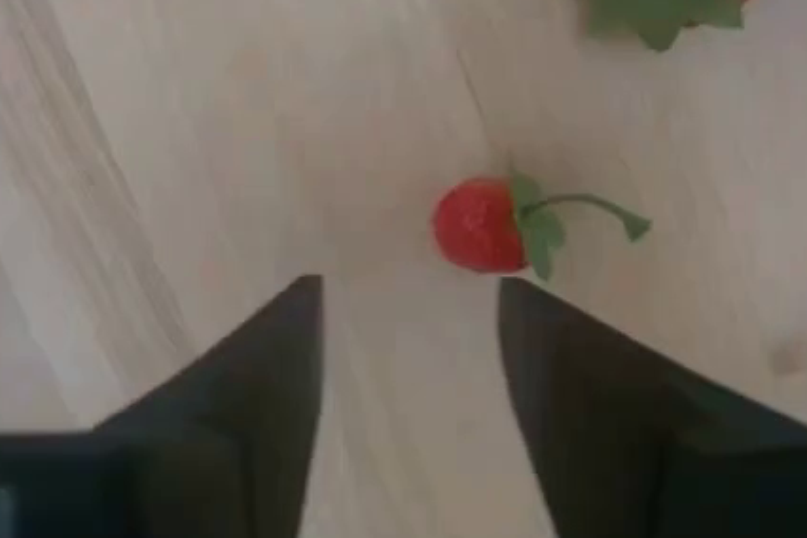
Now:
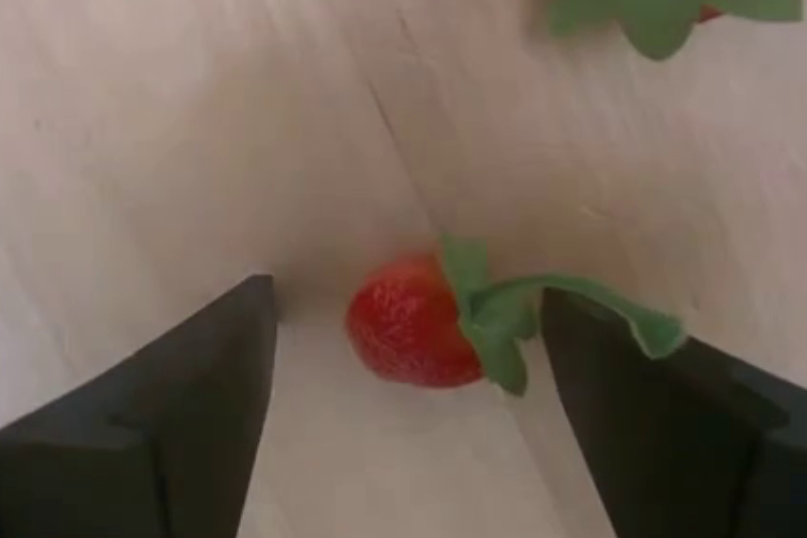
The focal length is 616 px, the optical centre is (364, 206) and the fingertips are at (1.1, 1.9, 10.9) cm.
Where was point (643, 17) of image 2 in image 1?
[649, 23]
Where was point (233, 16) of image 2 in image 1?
[371, 10]
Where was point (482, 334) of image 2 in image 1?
[527, 234]
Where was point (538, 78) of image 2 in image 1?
[581, 62]
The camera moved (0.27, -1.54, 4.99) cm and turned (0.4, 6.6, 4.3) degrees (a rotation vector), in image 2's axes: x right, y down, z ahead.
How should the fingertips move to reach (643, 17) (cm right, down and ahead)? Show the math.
Same point in image 1: (649, 23)
Lens distortion: small
Corrected for the turn = (649, 23) rotated by (-0.4, -6.6, -4.3) degrees = (553, 18)
Parallax in x = 553 - 643 = -90 px
Pixels from centre = 553 - 364 = 189 px
Depth = (focal length * move right - pixels from centre * move ahead) / parallax = (616 * 0.27 - 189 * 4.99) / (-90) = (166.32 - 943.11) / (-90) = -776.79 / (-90) = 8.6 cm
Right of the camera = (x - centre x) * depth / focal length = (643 - 364) * 8.6 / 616 = 3.9 cm
Down from the camera = (y - centre y) * depth / focal length = (17 - 206) * 8.6 / 616 = -2.6 cm
Offset = (right, down, depth) - fingertips = (3.9, -2.6, 8.6) - (1.1, 1.9, 10.9) = (2.8, -4.5, -2.3) cm
Between the fingers? no
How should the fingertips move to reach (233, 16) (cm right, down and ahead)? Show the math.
Same point in image 1: (371, 10)
Lens distortion: small
Corrected for the turn = (371, 10) rotated by (-0.4, -6.6, -4.3) degrees = (285, 16)
Parallax in x = 285 - 233 = 52 px
Pixels from centre = 285 - 364 = -79 px
Depth = (focal length * move right - pixels from centre * move ahead) / parallax = (616 * 0.27 - (-79) * 4.99) / 52 = (166.32 - (-394.21)) / 52 = 560.53 / 52 = 10.8 cm
Right of the camera = (x - centre x) * depth / focal length = (233 - 364) * 10.8 / 616 = -2.3 cm
Down from the camera = (y - centre y) * depth / focal length = (16 - 206) * 10.8 / 616 = -3.3 cm
Offset = (right, down, depth) - fingertips = (-2.3, -3.3, 10.8) - (1.1, 1.9, 10.9) = (-3.4, -5.2, -0.1) cm
Between the fingers? no
